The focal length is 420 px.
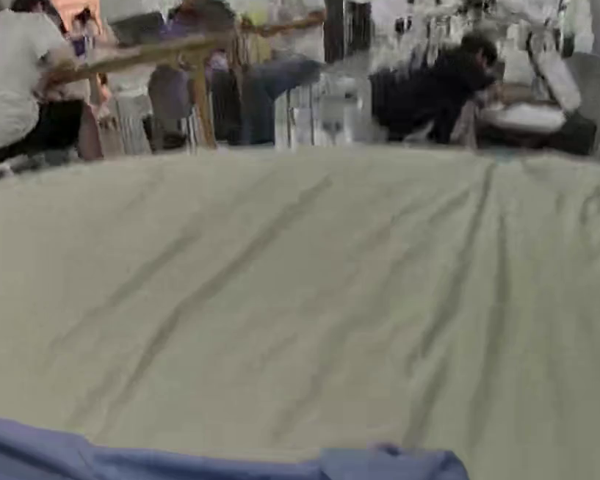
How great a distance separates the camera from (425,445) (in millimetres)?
272

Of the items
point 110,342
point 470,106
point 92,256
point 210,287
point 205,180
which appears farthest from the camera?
point 470,106

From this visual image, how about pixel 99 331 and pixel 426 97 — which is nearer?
pixel 99 331

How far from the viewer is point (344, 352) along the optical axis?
0.37 m

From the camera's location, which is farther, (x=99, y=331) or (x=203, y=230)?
(x=203, y=230)

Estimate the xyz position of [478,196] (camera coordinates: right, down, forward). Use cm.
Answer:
(29.1, -7.9, 64.9)

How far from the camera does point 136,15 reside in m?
1.91

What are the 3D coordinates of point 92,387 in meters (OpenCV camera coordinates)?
(-0.207, 0.131, 0.362)

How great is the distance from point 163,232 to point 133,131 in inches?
100.83

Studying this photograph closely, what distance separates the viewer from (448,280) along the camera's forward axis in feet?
1.48

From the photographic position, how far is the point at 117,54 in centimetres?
167.2

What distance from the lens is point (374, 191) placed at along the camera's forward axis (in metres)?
0.69

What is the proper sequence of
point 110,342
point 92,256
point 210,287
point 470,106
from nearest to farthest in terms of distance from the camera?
point 110,342 < point 210,287 < point 92,256 < point 470,106

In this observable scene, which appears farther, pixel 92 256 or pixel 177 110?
pixel 177 110

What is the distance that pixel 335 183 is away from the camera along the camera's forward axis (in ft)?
2.39

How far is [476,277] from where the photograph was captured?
0.45m

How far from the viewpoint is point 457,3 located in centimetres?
294.3

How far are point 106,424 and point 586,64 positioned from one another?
352.0 cm

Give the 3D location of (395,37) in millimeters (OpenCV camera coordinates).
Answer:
(759, -1827, 3424)

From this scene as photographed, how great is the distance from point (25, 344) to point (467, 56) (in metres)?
2.19

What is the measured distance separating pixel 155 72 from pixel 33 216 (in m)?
1.80

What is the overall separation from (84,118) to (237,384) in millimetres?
2043

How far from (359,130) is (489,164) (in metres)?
2.29
